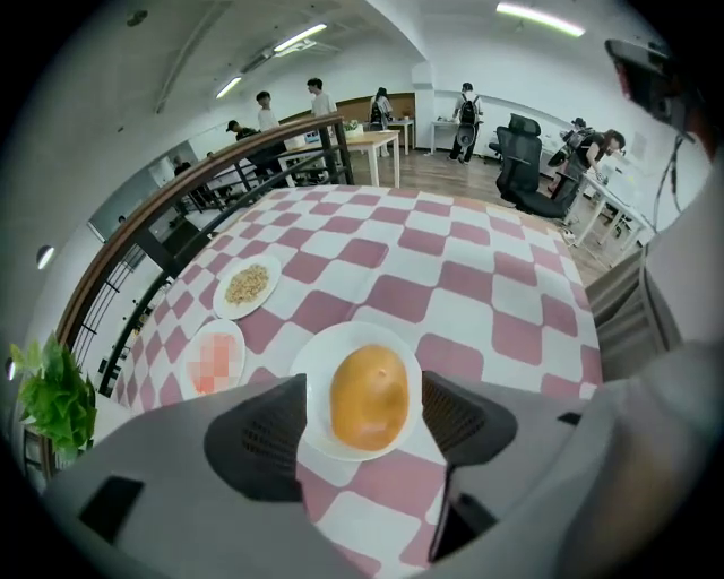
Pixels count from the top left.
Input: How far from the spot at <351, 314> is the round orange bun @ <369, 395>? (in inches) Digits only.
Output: 4.9
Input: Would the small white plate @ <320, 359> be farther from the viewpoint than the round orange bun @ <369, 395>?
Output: Yes.
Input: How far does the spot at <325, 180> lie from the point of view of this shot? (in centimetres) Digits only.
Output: 103.1
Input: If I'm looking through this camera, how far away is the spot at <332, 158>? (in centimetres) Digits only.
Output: 113.4
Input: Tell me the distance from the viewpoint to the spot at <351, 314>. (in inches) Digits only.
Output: 9.2
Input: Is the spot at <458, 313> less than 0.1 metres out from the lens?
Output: No.
